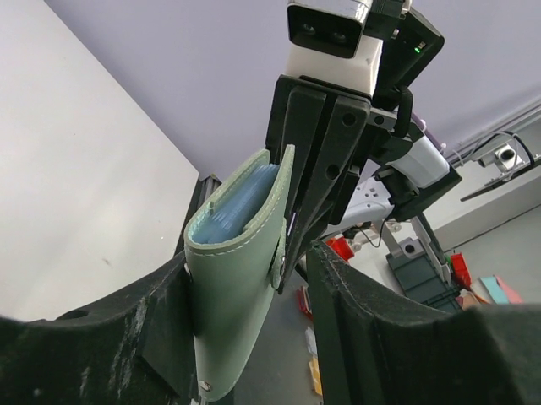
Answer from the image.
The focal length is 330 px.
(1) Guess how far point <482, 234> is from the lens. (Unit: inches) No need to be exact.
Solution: 112
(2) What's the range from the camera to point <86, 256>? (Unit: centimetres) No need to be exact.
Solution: 37
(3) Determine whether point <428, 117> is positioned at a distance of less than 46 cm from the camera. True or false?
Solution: false
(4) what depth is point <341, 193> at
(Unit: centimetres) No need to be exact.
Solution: 24
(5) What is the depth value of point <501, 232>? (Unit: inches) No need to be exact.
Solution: 109
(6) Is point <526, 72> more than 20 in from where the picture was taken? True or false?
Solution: true
